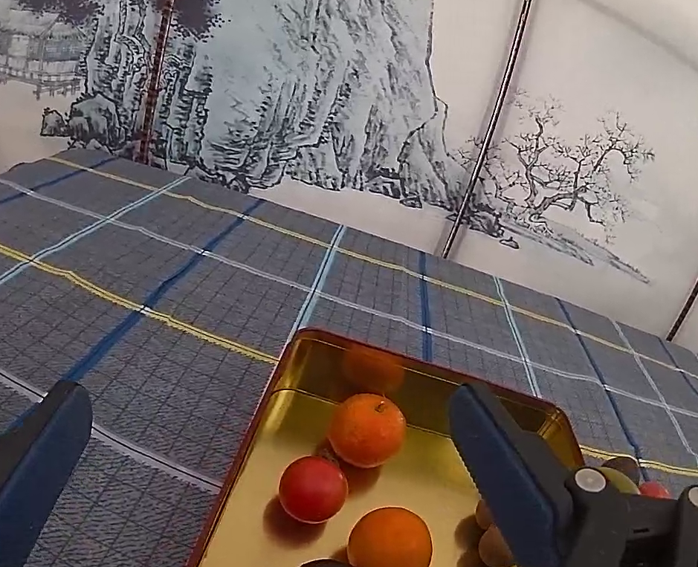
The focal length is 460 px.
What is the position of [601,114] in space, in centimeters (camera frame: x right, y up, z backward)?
(39.5, 24.4, -58.7)

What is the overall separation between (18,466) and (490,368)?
1.175 ft

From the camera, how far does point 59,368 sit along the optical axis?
21.5 cm

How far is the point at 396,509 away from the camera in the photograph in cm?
18.0

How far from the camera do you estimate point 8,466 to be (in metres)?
0.064

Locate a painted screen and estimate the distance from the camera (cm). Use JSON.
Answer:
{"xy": [312, 12], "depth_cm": 54.1}

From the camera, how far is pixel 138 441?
19.9 centimetres

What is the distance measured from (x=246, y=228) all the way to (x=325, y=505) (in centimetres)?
33.5

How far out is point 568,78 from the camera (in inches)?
22.62

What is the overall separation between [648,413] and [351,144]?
514 millimetres

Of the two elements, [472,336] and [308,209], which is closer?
[472,336]

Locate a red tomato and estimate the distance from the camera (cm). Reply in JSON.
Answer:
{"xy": [314, 489], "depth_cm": 18.3}

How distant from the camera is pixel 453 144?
0.633 meters

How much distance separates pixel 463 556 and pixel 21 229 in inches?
15.91

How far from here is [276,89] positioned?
592mm

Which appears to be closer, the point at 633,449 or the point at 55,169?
the point at 633,449

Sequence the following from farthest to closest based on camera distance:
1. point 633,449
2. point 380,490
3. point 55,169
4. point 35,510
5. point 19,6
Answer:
1. point 19,6
2. point 55,169
3. point 633,449
4. point 380,490
5. point 35,510

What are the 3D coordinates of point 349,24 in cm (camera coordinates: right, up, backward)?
(1.2, 34.8, -55.1)

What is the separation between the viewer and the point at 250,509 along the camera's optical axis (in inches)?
7.46
